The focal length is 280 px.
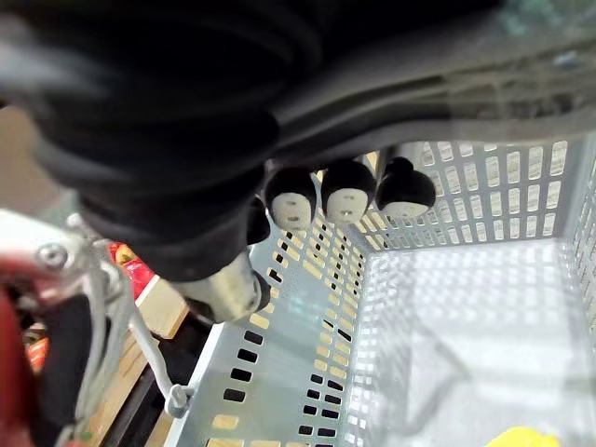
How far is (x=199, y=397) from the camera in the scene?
0.555 feet

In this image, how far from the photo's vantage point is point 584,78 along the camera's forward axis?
61mm

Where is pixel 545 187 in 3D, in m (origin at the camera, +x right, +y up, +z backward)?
(0.207, 0.039, -0.228)

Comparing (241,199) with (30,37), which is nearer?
(30,37)

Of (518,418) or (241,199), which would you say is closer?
(241,199)

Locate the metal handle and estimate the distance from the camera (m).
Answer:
(111,308), 0.106 m

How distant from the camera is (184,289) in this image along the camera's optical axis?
0.082 m

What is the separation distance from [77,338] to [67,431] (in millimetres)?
30

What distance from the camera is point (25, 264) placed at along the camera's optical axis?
0.299 ft

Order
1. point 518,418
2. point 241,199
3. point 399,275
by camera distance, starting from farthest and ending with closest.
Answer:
point 399,275
point 518,418
point 241,199

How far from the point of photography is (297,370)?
251 millimetres

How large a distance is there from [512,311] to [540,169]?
0.130 m

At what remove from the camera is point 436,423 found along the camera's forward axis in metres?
0.262

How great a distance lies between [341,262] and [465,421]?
18.7cm

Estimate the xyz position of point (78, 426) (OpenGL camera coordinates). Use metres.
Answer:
(-0.072, -0.065, -0.094)

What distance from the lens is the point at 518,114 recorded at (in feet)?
0.222

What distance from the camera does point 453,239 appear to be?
0.315 meters

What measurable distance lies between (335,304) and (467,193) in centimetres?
17.1
